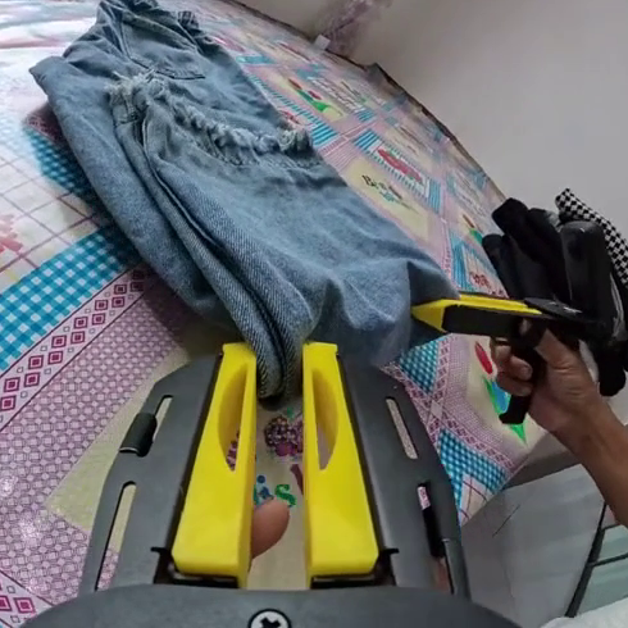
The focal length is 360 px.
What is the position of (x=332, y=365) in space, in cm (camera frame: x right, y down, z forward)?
(0.6, 1.6, 11.3)

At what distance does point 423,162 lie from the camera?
0.977 meters

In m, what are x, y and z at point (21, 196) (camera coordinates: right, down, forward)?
(-0.193, -0.085, 0.185)

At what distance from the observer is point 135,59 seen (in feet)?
1.237

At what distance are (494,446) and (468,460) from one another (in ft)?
0.218

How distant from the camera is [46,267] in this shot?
0.565 ft

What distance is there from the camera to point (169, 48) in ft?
1.443

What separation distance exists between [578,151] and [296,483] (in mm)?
1738

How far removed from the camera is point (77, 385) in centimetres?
15.1

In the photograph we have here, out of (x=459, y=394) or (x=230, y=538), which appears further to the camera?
(x=459, y=394)

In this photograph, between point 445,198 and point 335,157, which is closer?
point 335,157

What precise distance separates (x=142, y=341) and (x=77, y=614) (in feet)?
0.541

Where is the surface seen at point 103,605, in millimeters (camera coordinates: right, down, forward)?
(-34, 47, 39)

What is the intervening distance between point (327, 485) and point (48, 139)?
1.067 feet

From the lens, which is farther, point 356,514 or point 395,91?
point 395,91

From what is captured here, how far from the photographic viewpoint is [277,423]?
20.9 centimetres

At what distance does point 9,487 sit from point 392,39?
2421 millimetres

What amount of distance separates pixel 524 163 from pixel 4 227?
5.935 ft

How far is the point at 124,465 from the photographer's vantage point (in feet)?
0.233

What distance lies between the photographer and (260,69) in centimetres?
67.8

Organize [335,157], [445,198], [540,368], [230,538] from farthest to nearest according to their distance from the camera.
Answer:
[445,198], [335,157], [540,368], [230,538]

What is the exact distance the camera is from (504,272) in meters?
0.725

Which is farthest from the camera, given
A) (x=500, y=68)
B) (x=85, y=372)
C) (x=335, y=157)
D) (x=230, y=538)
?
(x=500, y=68)
